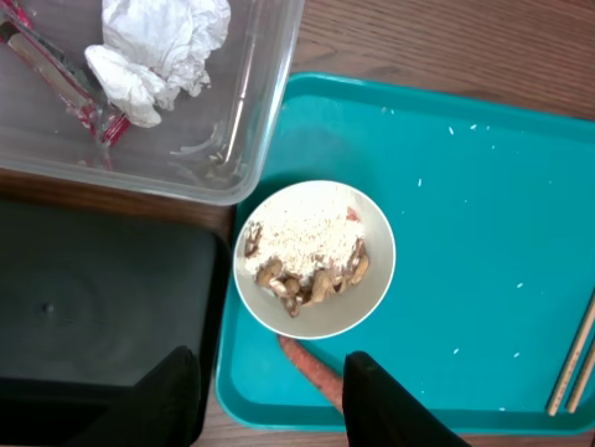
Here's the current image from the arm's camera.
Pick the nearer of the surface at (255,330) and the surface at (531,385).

the surface at (255,330)

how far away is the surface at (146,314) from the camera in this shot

around 31.9 cm

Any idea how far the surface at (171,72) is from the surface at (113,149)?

around 7.5 cm

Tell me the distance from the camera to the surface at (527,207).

around 37.3 cm

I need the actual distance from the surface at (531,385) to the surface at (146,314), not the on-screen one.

around 38.4 cm

